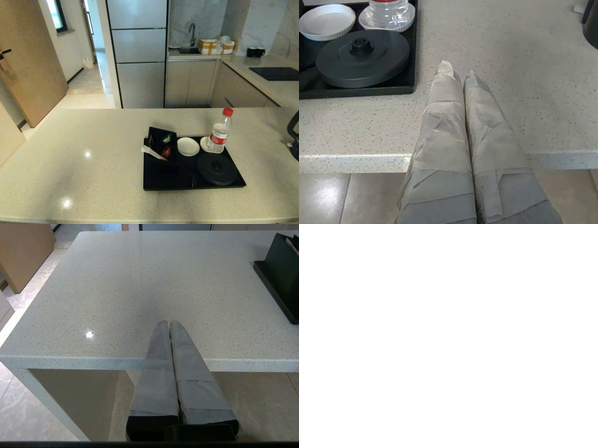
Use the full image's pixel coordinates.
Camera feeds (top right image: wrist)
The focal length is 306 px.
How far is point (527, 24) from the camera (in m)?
0.504
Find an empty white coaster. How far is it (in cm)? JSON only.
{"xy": [326, 21], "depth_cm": 51.1}
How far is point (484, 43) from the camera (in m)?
0.472
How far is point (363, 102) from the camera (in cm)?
39.3
